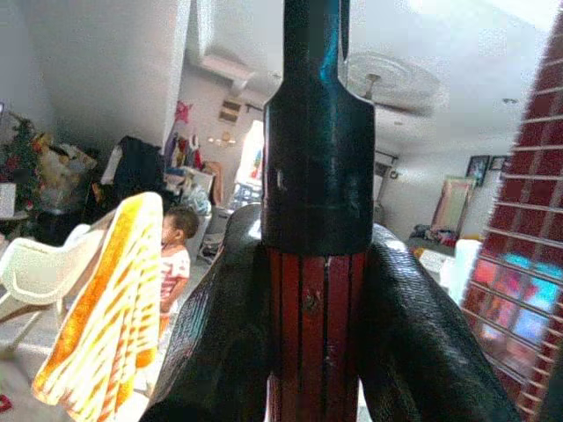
Q1. Depth of the spot at pixel (328, 134) from the viewer?
A1. 6.2cm

Q2. Depth of the spot at pixel (40, 290) from the viewer?
A2. 100.2cm

Q3. Depth of the spot at pixel (259, 280) from the viewer?
A3. 6.6cm

Q4. Depth of the spot at pixel (331, 141) from the viewer?
A4. 6.2cm

Q5. Depth of the spot at pixel (79, 276) from the viewer?
A5. 101.0cm

Q6. Depth of the spot at pixel (351, 92) from the viewer?
A6. 6.3cm

Q7. From where this photo was taken, how far away is the spot at pixel (356, 274)?
A7. 6.7cm

Q8. What distance separates the spot at pixel (79, 276) from the spot at pixel (356, 274)?
A8. 112.7cm

